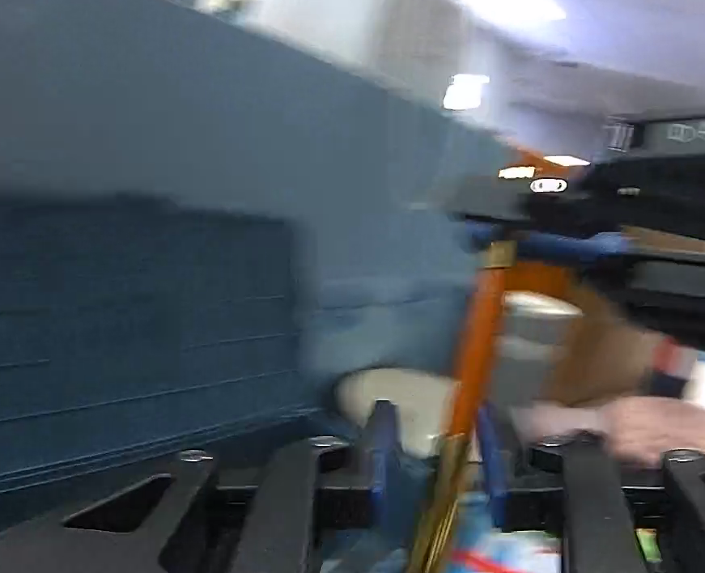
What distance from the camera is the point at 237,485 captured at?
0.09 m

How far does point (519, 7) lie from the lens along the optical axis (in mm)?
4704

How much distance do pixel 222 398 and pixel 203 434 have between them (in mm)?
20

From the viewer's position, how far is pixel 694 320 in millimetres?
190

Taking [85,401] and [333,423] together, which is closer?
[85,401]

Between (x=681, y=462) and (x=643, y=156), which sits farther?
(x=643, y=156)

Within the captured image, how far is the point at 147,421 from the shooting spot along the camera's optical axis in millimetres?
239

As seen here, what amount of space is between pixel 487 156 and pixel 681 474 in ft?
1.37

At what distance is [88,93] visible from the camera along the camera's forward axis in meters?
0.20

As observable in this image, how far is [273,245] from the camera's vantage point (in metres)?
0.30

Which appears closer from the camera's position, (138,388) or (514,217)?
(514,217)

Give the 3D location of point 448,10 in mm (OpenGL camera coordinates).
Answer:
(65, 199, -400)

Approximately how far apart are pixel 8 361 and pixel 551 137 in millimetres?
6358

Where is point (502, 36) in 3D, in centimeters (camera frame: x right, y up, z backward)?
(143.1, 249.0, -549.7)

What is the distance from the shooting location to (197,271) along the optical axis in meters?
0.27

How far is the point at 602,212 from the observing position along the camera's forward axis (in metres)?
0.18

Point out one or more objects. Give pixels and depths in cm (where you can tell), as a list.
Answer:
- blue partition (115,212): 22.9 cm
- pen (481,348)

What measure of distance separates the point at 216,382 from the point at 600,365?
601mm
